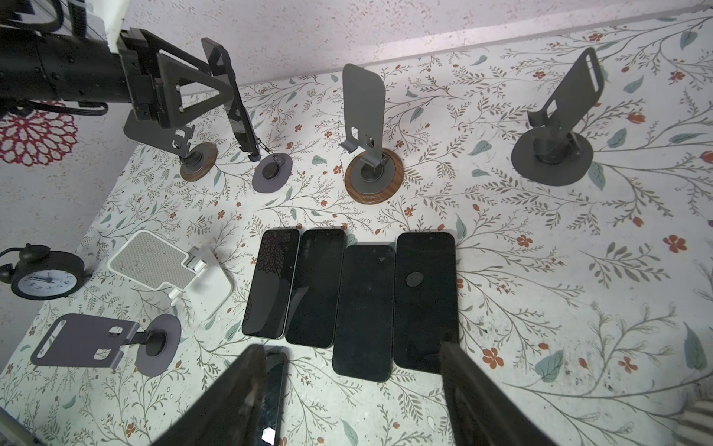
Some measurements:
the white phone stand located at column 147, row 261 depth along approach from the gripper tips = 9 in
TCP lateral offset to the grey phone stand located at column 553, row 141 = right by 9 in
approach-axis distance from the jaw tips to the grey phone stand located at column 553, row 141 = 8 in
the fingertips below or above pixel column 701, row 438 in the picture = above
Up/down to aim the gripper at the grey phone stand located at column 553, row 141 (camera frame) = up
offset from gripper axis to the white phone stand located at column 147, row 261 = left by 11 in, down by 5 in
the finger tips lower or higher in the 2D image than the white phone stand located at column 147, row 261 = lower
